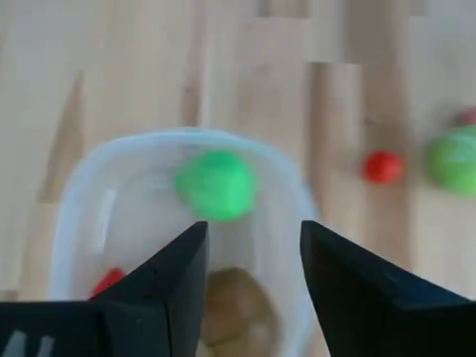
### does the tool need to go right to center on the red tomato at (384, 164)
Yes

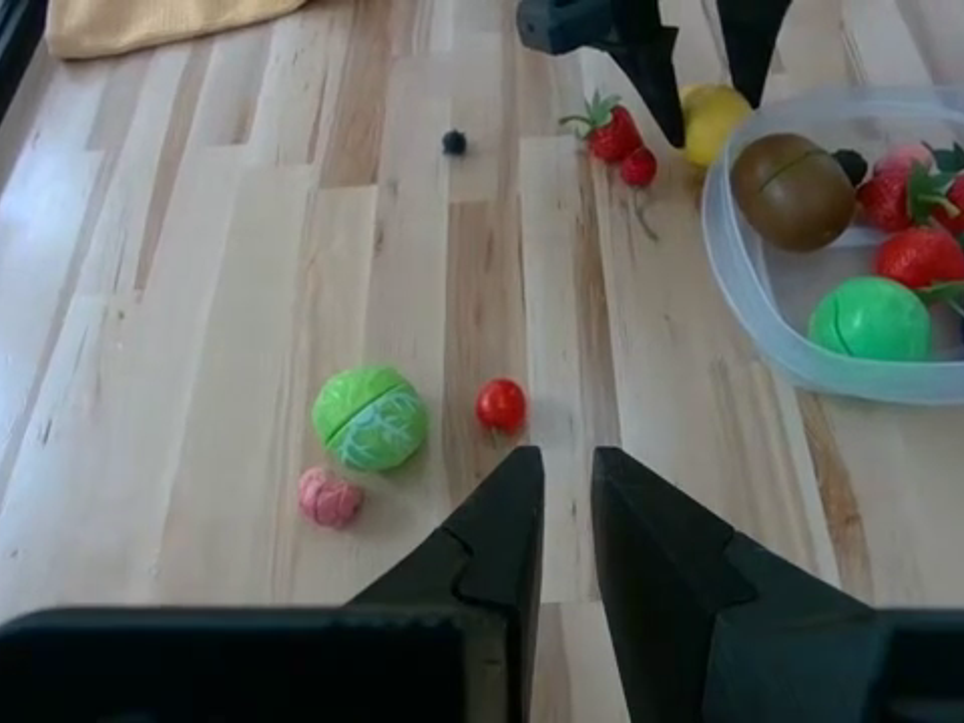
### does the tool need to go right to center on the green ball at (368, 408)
No

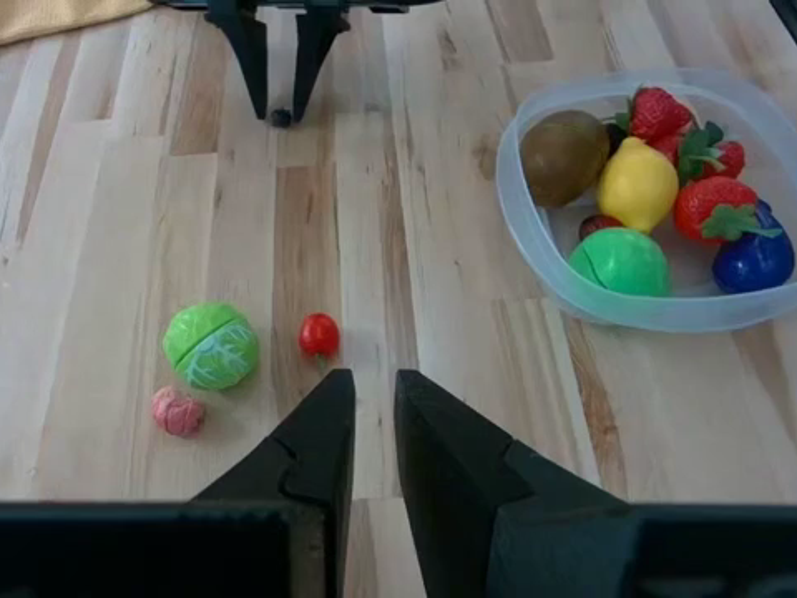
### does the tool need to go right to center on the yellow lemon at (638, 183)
Yes

